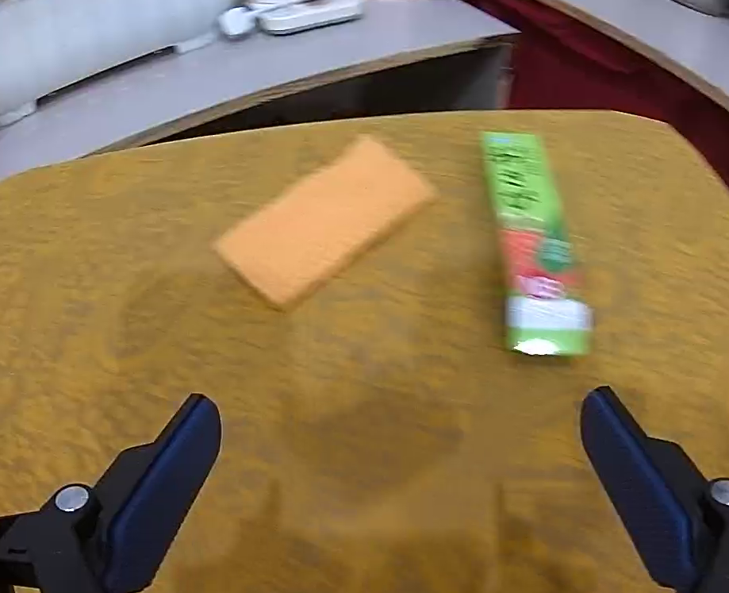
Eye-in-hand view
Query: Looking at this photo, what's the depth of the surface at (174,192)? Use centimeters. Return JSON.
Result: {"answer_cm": 33.1}
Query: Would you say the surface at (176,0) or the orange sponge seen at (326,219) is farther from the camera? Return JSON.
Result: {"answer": "surface at (176,0)"}
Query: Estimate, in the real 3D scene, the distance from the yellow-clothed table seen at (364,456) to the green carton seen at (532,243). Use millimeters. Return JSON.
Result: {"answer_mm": 142}
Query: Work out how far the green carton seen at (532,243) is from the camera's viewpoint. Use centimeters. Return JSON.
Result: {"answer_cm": 25.3}
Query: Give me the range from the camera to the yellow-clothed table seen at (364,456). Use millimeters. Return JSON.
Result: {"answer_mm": 216}
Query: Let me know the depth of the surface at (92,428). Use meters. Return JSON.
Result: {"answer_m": 0.225}
